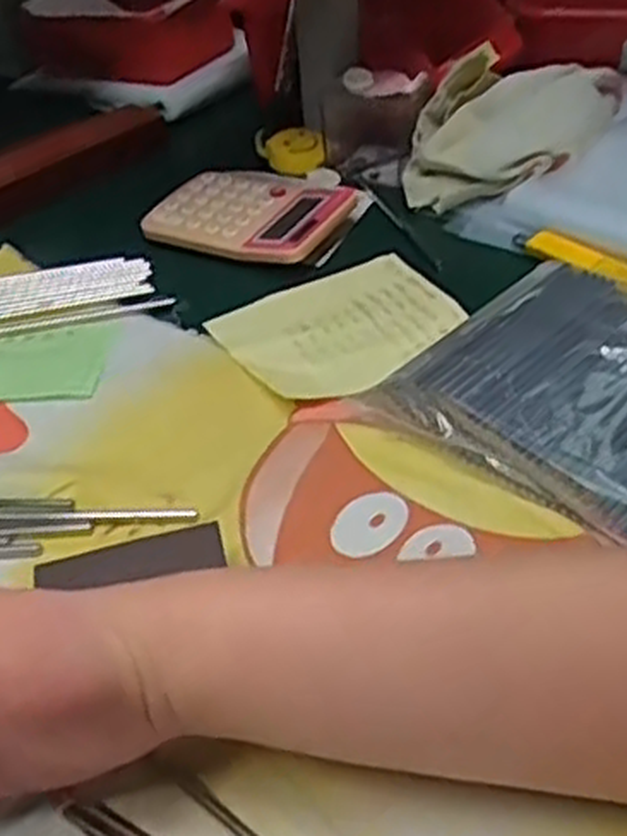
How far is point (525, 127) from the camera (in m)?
0.577
